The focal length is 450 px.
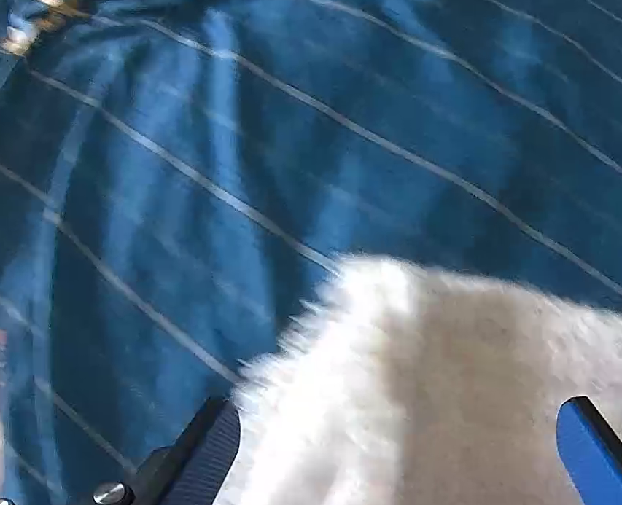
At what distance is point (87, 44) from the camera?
0.798 ft

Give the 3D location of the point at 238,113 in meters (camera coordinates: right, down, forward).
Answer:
(-0.039, -0.070, 0.220)

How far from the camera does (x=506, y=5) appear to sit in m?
0.227

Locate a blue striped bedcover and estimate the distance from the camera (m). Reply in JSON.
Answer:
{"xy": [392, 72], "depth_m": 0.219}

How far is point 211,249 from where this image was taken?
0.204m

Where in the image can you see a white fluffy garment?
(464, 473)

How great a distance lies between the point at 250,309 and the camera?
0.195 metres

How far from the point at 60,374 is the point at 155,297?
66 millimetres

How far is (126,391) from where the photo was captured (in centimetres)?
18.8

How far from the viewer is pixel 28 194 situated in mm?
222

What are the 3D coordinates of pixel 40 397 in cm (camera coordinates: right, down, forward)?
(-14.1, 6.9, 19.0)

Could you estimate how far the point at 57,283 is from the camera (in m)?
0.205

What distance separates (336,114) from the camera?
213mm

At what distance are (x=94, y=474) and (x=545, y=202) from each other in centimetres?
25.3

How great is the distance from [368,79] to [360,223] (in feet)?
0.261

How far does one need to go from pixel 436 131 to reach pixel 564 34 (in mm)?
120
